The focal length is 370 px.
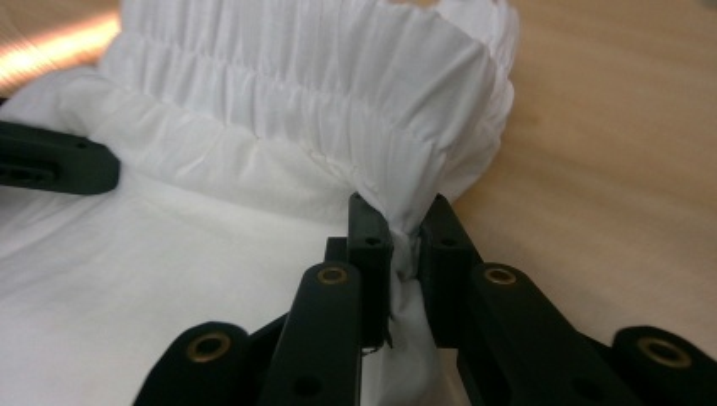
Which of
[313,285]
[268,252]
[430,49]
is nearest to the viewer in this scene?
[313,285]

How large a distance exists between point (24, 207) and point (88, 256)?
0.141ft

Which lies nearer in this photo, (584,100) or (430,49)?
(430,49)

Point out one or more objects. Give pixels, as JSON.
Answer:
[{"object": "band", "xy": [313, 76]}]

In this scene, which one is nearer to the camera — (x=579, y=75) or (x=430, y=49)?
(x=430, y=49)

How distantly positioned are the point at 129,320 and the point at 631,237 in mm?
158

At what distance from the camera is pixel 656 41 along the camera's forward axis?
0.143 meters

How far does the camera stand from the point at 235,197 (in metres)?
0.121

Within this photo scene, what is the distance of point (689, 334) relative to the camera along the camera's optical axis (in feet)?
0.334

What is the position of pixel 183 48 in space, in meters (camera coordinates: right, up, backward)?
(-0.065, 0.058, -0.136)

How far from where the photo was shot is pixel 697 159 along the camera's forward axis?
121 mm

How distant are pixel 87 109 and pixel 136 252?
57mm

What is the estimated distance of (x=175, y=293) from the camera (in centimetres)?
11.2

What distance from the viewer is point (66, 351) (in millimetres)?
109

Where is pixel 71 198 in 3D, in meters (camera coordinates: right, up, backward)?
(-0.110, 0.001, -0.140)

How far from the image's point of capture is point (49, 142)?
0.113 metres

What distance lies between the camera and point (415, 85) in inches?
3.60

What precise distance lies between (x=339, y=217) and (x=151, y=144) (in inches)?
3.03
